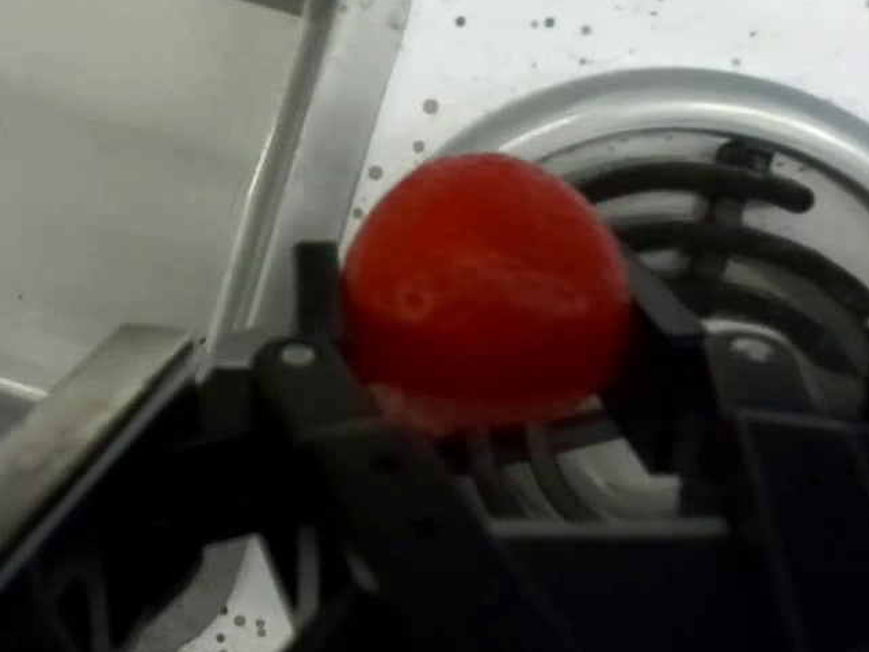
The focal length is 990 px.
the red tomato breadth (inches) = 1.6
